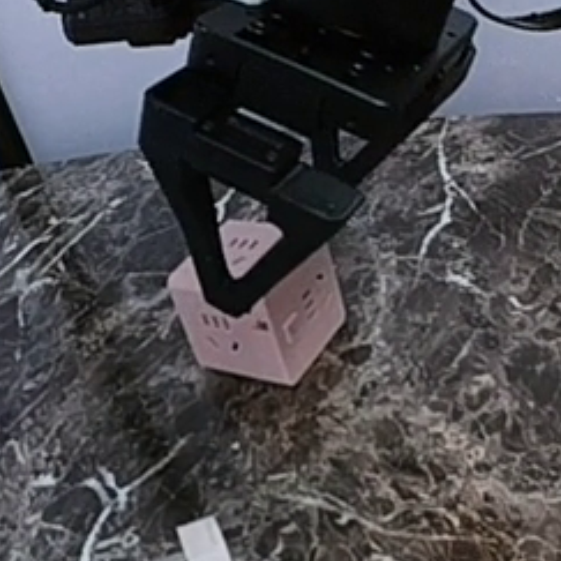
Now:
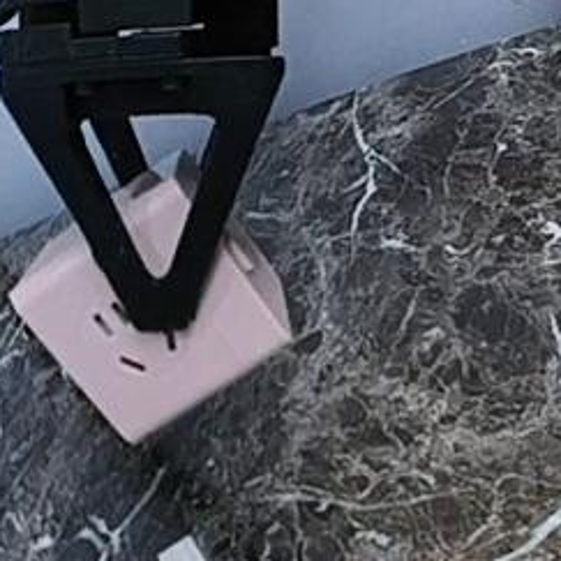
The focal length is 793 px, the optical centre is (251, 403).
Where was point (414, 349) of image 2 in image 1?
[462, 390]
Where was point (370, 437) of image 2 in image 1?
[403, 464]
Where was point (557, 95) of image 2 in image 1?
out of view
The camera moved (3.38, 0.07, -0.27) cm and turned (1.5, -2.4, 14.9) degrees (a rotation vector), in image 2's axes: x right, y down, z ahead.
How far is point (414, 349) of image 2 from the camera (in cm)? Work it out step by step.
Same point in image 1: (462, 390)
Lens distortion: too large to triangulate
Depth by eye ≈ 35.6 cm
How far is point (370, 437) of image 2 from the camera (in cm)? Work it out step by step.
Same point in image 1: (403, 464)
Lens distortion: small
Without the rotation = (403, 464) rotated by (-1.5, 2.4, -14.9) degrees = (451, 439)
Parallax in x = 451 - 370 = 81 px
Pixels from centre = 451 - 251 = 200 px
Depth = (focal length * move right - pixels from centre * move ahead) / parallax = (793 * 3.38 - 200 * (-0.27)) / 81 = (2680.34 - (-54)) / 81 = 2734.34 / 81 = 33.8 cm
